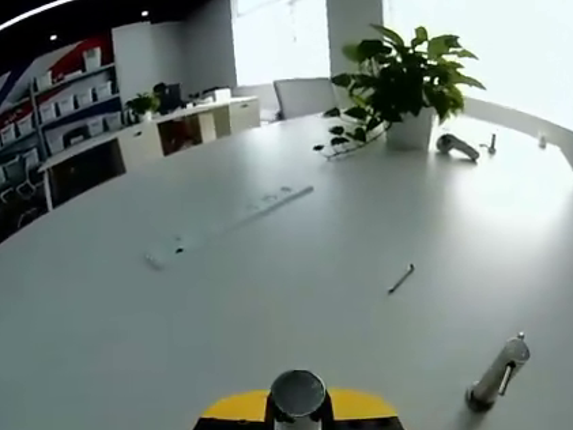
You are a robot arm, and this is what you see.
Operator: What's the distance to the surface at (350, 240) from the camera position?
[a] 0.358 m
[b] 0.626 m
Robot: [a]
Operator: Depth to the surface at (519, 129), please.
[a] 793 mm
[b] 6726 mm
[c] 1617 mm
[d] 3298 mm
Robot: [c]
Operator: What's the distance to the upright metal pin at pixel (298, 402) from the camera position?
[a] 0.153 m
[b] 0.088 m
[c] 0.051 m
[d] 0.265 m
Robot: [b]
